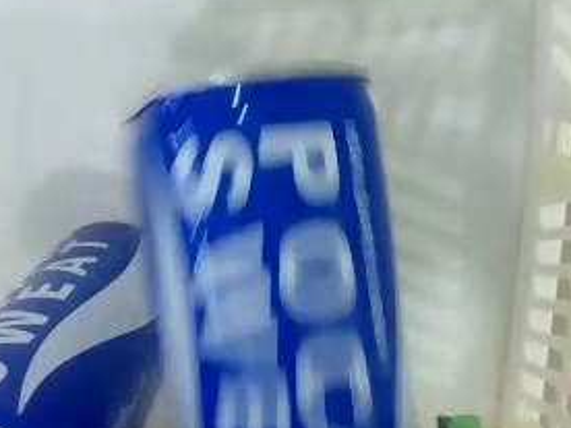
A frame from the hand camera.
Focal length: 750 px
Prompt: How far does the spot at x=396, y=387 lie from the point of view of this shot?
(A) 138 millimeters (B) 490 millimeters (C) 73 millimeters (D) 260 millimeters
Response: (A)

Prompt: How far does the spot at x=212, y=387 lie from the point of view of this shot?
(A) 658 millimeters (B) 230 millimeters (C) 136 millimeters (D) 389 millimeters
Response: (C)

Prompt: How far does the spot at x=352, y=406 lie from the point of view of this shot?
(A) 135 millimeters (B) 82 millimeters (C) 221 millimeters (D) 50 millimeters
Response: (A)

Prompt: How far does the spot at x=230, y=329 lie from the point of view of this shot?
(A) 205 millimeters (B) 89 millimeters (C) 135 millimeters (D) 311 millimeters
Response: (C)

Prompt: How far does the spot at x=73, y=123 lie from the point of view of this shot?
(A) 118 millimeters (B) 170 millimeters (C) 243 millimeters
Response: (C)

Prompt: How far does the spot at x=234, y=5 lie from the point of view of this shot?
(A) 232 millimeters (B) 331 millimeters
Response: (A)

